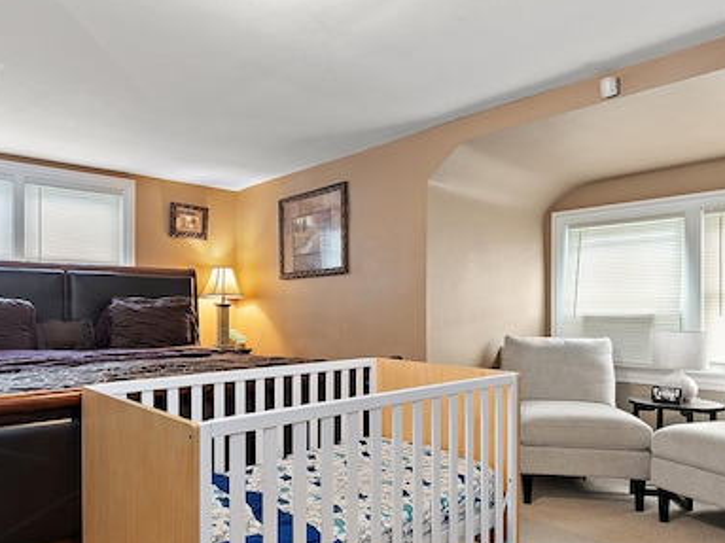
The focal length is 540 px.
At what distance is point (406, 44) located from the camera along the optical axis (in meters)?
2.49

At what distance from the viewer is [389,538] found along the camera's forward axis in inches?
61.9

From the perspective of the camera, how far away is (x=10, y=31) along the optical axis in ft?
7.35

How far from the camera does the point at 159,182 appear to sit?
467 centimetres

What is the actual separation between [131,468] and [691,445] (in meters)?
2.69

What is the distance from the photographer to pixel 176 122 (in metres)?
3.34

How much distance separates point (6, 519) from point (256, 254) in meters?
3.56

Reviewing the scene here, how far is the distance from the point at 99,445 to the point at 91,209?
334 cm

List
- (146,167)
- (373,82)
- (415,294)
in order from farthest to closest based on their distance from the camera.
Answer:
(146,167) > (415,294) > (373,82)

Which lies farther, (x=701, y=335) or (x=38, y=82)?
(x=701, y=335)

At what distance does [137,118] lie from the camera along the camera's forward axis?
3.26m

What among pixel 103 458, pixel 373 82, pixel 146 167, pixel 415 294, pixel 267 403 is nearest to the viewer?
pixel 103 458

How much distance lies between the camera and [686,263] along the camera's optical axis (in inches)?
153

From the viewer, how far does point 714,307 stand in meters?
3.76

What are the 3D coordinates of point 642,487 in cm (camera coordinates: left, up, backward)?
(-152, -119, -299)

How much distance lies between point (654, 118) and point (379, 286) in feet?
6.01

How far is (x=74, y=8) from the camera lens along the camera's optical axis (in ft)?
6.89

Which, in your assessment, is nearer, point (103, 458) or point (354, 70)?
point (103, 458)

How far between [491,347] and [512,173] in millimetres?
1227

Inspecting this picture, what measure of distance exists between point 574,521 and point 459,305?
1469 millimetres

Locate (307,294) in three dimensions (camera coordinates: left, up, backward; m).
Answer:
(0.46, -0.20, -4.36)

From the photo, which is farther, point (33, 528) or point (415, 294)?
point (415, 294)

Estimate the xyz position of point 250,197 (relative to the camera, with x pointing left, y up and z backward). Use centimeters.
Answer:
(105, 67, -502)
